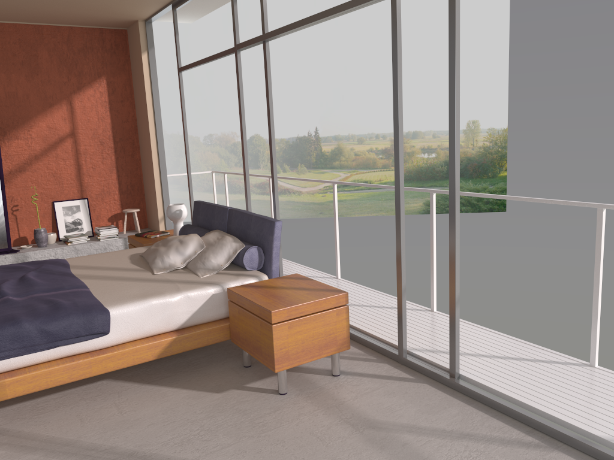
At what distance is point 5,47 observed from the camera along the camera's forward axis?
6789 mm

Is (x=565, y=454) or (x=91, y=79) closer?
(x=565, y=454)

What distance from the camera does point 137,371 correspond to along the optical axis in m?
3.71

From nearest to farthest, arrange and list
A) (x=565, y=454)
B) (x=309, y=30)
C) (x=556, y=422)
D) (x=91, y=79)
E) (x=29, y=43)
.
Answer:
(x=565, y=454), (x=556, y=422), (x=29, y=43), (x=91, y=79), (x=309, y=30)

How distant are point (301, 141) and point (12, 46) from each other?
17.6 meters

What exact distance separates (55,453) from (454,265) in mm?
2407

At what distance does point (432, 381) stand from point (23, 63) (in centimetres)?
652

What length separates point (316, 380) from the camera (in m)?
3.44

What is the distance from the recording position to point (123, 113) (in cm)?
766

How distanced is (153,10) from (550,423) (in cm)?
621

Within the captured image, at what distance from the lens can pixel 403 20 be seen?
2249 centimetres

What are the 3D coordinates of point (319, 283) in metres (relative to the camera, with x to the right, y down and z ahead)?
(0.08, 0.36, 3.61)

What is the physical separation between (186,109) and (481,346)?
74.2 ft

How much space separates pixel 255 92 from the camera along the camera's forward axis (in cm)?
2380

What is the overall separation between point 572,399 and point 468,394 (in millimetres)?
546

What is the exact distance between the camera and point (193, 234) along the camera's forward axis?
445cm

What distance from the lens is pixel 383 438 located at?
9.03 ft

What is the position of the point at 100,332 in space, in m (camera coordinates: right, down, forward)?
(-1.26, 0.62, 3.24)

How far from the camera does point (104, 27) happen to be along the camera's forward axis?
7386 mm

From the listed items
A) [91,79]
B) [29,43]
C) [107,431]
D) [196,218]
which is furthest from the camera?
[91,79]

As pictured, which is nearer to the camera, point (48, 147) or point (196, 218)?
point (196, 218)

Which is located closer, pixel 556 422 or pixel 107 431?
pixel 556 422

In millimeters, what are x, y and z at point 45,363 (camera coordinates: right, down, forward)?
(-1554, 794, 3164)
